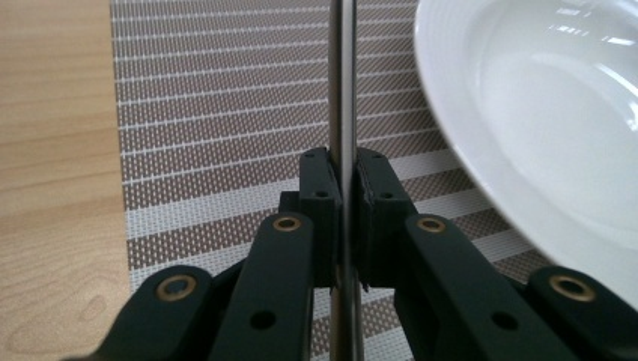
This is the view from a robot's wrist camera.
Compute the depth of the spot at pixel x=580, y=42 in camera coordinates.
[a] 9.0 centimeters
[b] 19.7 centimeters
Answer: [b] 19.7 centimeters
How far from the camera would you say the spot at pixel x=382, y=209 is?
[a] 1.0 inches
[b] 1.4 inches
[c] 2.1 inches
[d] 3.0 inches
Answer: [d] 3.0 inches
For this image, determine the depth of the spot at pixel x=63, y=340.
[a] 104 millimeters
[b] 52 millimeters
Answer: [a] 104 millimeters
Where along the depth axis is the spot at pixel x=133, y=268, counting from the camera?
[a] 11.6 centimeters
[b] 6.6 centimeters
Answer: [a] 11.6 centimeters
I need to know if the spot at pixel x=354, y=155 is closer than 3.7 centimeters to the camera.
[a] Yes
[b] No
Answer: [b] No
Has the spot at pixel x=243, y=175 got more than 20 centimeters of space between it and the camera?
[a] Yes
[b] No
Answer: [b] No
